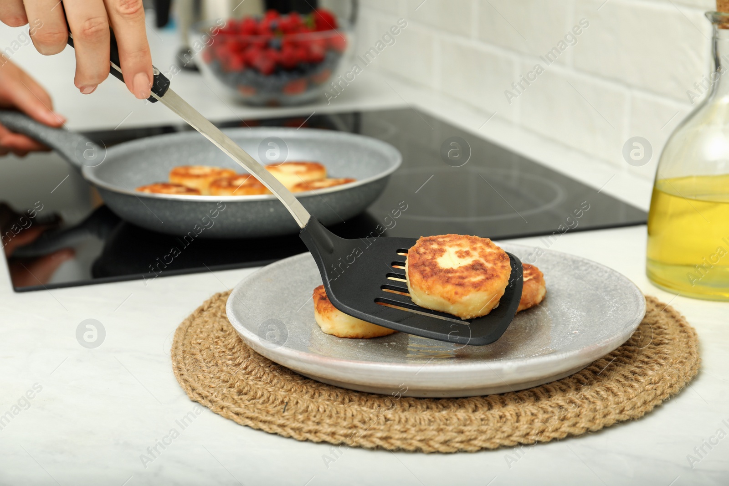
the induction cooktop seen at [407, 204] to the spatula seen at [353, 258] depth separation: 33 cm
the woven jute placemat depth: 68 cm
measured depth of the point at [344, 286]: 75 cm
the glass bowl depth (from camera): 150 cm
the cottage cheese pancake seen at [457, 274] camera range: 73 cm
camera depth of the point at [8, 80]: 131 cm
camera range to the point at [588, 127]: 127 cm
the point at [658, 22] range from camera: 111 cm
